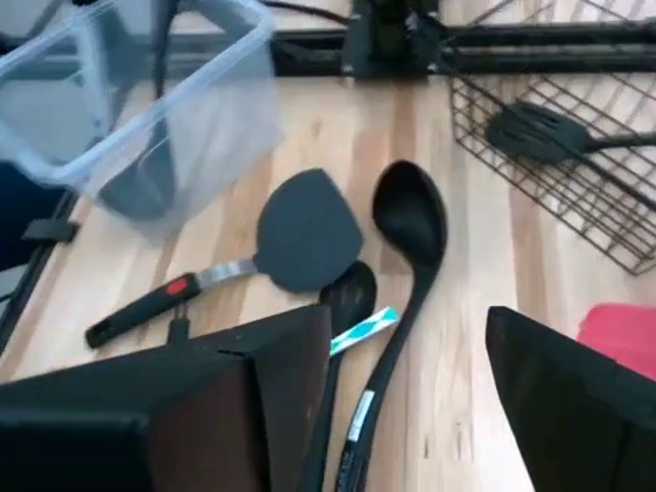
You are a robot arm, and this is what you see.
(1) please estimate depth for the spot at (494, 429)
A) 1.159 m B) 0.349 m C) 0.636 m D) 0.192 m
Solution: B
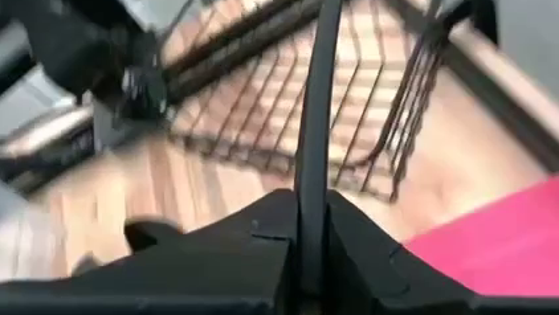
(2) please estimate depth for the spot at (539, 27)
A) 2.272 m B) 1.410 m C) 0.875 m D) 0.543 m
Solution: B
